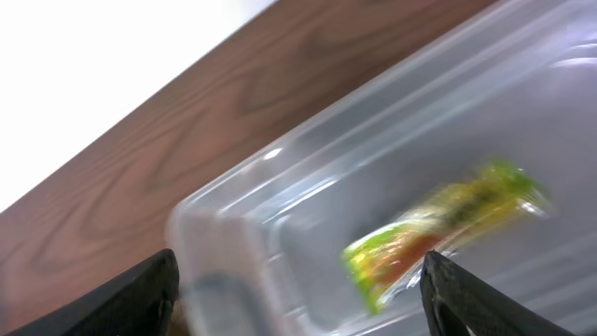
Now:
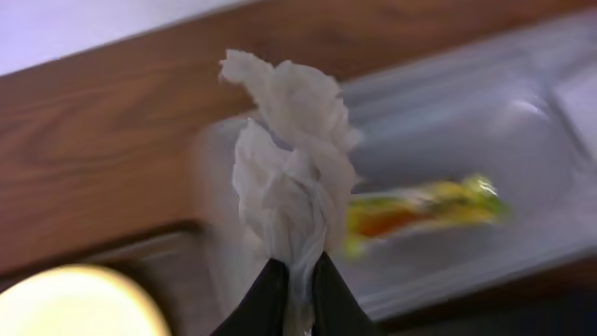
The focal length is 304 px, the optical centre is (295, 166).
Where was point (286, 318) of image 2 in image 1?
on the gripper
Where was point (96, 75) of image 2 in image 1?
[128, 141]
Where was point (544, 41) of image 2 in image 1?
out of view
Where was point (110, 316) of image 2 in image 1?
out of view
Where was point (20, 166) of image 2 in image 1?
[90, 235]
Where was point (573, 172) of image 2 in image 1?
out of view
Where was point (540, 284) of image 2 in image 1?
out of view
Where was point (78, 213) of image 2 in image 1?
hidden
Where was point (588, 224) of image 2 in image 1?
out of view
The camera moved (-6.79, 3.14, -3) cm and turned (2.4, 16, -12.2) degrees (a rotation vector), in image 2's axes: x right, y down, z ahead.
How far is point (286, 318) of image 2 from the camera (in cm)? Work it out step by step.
In image 1: it moves with the camera, so can't triangulate
Depth by eye: about 7.6 cm
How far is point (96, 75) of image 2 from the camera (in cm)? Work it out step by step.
In image 1: (128, 141)
Lens distortion: small
Without the rotation = (128, 141) rotated by (-2.4, -16, 12.2) degrees = (6, 97)
Disparity in x = 6 - 96 = -90 px
Pixels from centre = 6 - 295 = -289 px
Depth = (focal length * move right - pixels from centre * move ahead) / disparity = (304 * (-6.79) - (-289) * (-3)) / (-90) = (-2064.16 - 867) / (-90) = -2931.16 / (-90) = 32.6 cm
